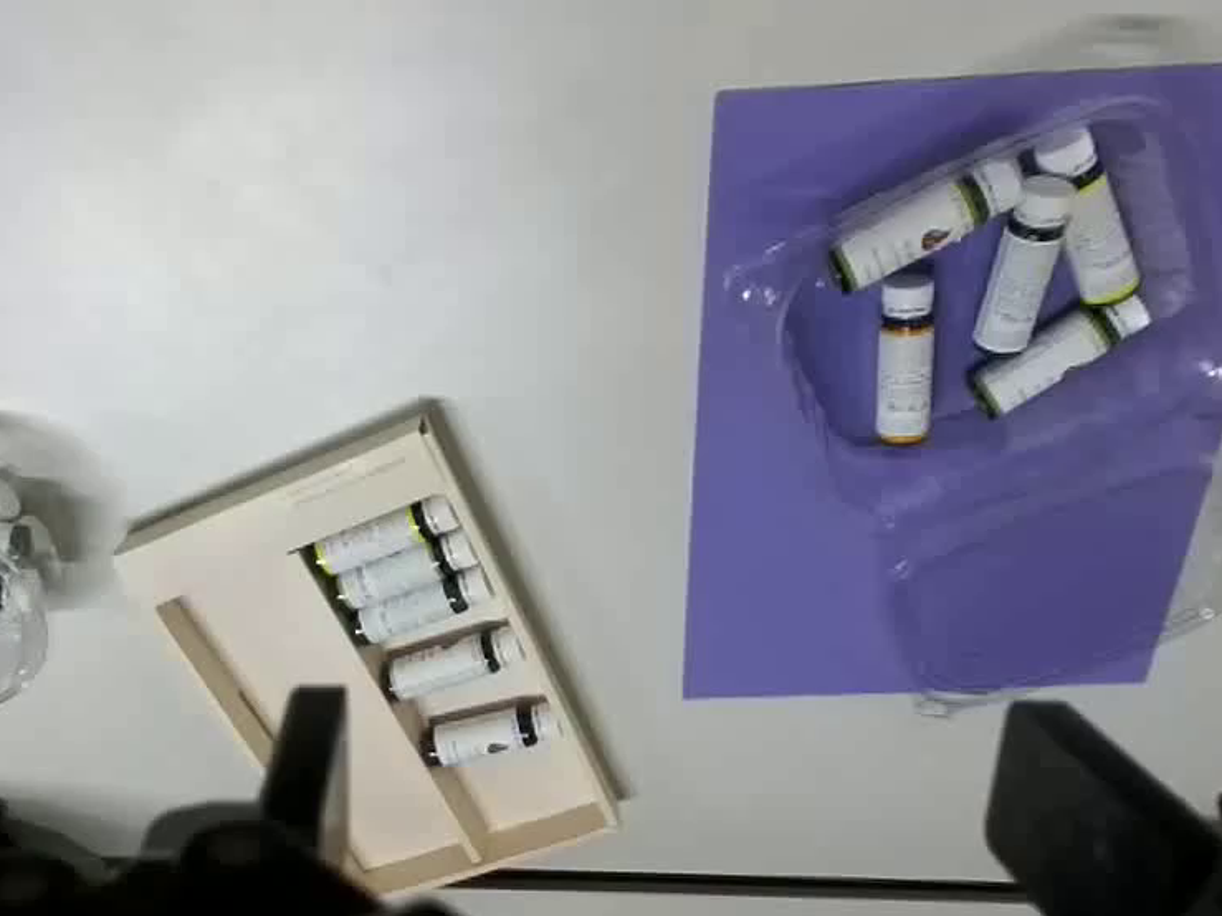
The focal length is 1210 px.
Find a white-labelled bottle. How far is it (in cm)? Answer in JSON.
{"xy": [1029, 245], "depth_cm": 52.1}
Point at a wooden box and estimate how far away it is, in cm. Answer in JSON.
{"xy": [214, 559], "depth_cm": 62.9}
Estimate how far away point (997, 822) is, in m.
0.158
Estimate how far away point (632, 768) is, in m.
0.735
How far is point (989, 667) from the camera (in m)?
0.687
